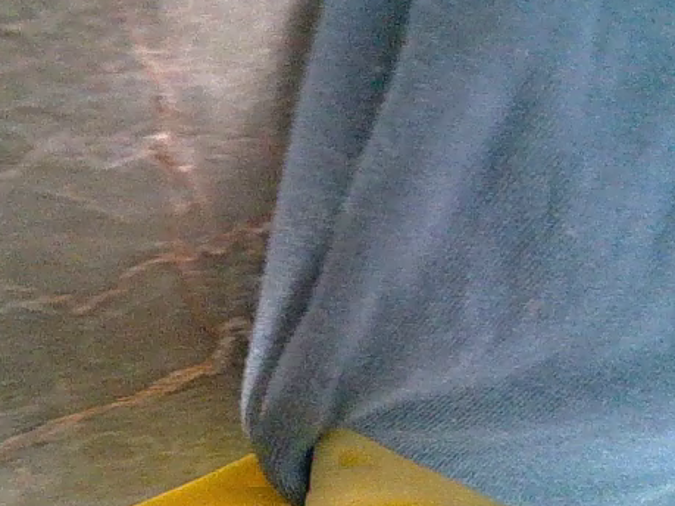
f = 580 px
1. In this photo, does the spot at (647, 309) lie less than 20 centimetres from the point the shot was taken from? Reply YES or NO.
YES
2. In this photo, does the spot at (303, 346) lie less than 6.3 centimetres from the point the shot was taken from? Reply YES or NO.
NO
3. In this photo, does the spot at (581, 140) lie less than 6.3 centimetres from the point the shot was taken from? Reply YES or NO.
NO
4. In this photo, does the spot at (108, 306) lie less than 10 centimetres from the point the shot was taken from? Reply YES or NO.
YES
5. In this photo, does the spot at (71, 16) lie less than 7 centimetres from the point the shot was taken from? Reply YES or NO.
YES
6. In this photo, does the spot at (331, 316) lie less than 4 centimetres from the point the shot was taken from? Reply YES or NO.
NO
